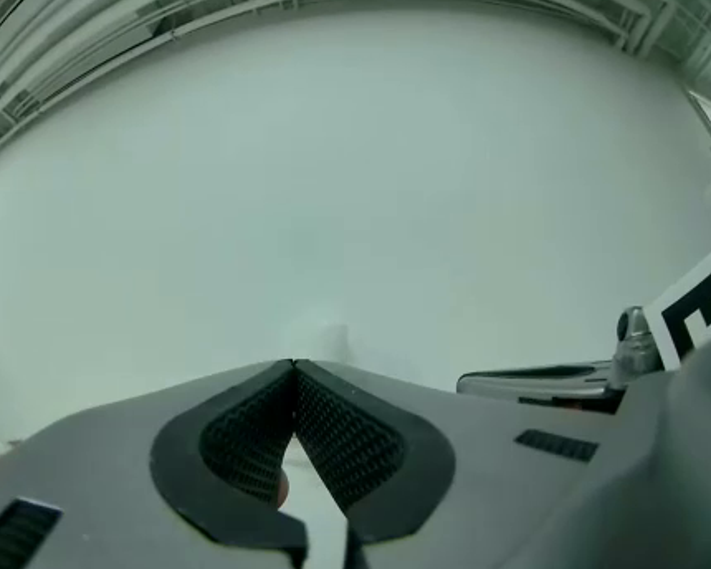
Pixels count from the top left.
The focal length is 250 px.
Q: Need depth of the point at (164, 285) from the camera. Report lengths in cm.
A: around 53.8 cm
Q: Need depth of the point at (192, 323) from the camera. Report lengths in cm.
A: around 52.2 cm
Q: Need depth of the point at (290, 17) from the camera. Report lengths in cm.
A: around 81.6 cm
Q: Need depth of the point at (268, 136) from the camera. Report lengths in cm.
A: around 63.7 cm
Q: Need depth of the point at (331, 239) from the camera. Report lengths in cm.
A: around 57.3 cm
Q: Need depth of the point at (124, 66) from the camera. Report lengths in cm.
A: around 77.5 cm
